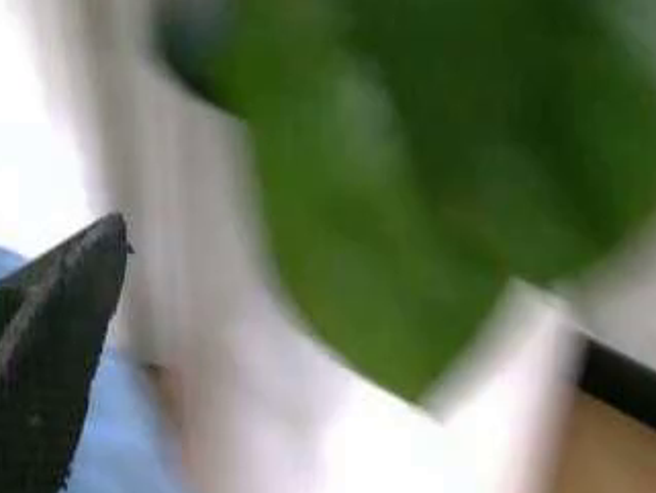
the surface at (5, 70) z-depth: 62.7 centimeters.
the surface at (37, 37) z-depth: 62.9 centimeters.
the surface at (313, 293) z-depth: 28.0 centimeters.
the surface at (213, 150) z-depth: 38.9 centimeters.
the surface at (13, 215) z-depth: 68.3 centimeters.
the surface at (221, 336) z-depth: 44.7 centimeters.
